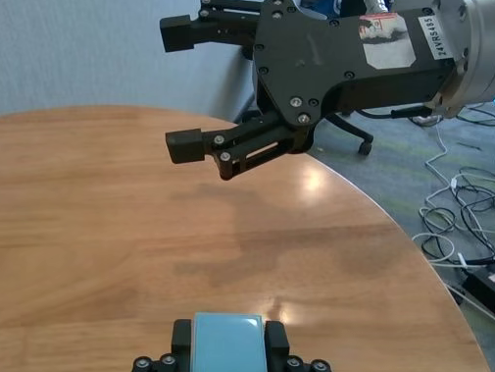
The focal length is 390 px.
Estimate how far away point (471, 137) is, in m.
1.974
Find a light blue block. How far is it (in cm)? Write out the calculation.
Pixel: (229, 367)
Edge pixels: (192, 359), (265, 362)
Span in pixels = sqrt((265 - 192)**2 + (362 - 359)**2) = 73 px
Physical span ~ 2.9 cm
Depth = focal length * physical span / span in pixels = 390 * 2.9 / 73 = 15.5 cm
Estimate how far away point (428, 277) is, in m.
0.307
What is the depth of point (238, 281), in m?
0.298
